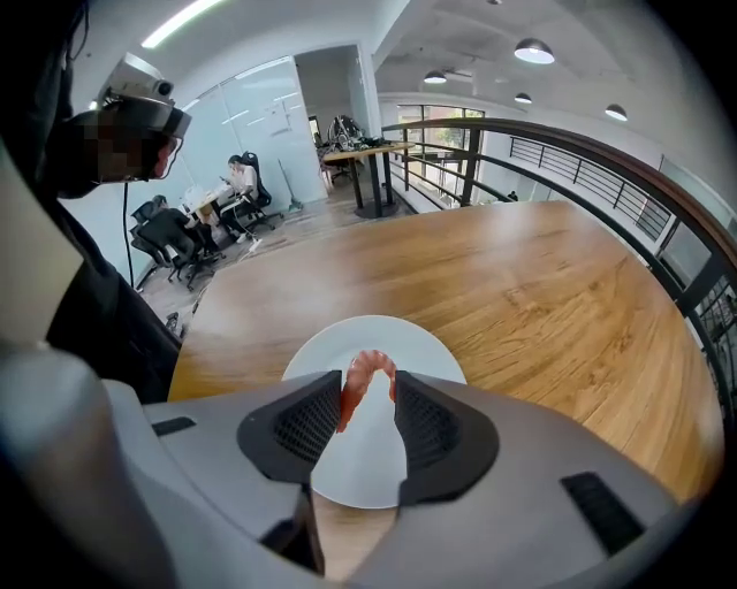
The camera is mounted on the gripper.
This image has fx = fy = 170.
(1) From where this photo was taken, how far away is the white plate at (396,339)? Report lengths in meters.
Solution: Around 0.146 meters.
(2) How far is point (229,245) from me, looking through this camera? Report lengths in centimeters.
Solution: The depth is 187.8 centimeters.
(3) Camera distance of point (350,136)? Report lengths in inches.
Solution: It's roughly 48.6 inches from the lens.
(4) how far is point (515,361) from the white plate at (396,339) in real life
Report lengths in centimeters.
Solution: Looks like 10.4 centimeters.
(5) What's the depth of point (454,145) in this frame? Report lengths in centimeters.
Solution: It's roughly 394.2 centimeters from the lens.
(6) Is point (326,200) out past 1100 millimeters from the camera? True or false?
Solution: true
